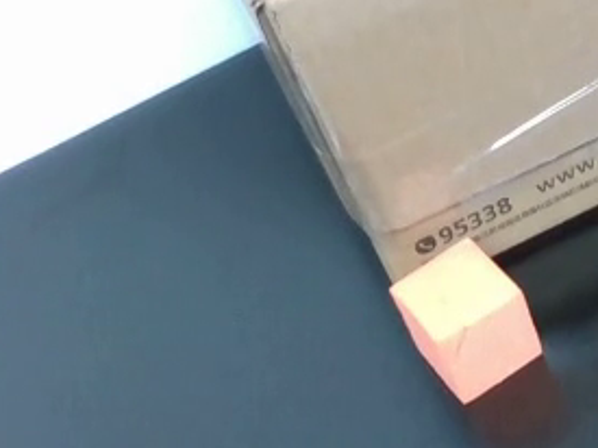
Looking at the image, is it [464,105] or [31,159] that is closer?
[464,105]

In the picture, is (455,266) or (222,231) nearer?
(455,266)

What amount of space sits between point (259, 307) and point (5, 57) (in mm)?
195

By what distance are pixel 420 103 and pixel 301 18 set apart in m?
0.06

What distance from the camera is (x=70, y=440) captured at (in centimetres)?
53.5

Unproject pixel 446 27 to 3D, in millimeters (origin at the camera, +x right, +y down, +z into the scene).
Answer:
(48, -64, 429)

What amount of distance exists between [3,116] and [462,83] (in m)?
0.30

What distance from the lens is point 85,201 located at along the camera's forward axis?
0.64 metres

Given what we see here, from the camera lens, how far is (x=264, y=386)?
0.52 metres

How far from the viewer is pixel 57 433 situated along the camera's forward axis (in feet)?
1.77

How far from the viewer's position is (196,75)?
2.225 feet

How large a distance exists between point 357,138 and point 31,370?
0.677 ft

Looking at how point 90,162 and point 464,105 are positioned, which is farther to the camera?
point 90,162

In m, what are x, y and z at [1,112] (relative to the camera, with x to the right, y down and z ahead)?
(-0.147, -0.055, 0.661)

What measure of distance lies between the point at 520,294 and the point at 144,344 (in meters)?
0.18

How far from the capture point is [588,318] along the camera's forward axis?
0.48 m

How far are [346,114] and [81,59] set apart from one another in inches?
9.95

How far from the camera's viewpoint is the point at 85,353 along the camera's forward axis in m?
0.57

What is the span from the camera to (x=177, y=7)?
653 millimetres

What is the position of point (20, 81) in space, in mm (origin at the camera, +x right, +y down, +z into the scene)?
(-136, -70, 653)

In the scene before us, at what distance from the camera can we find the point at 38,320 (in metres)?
0.59
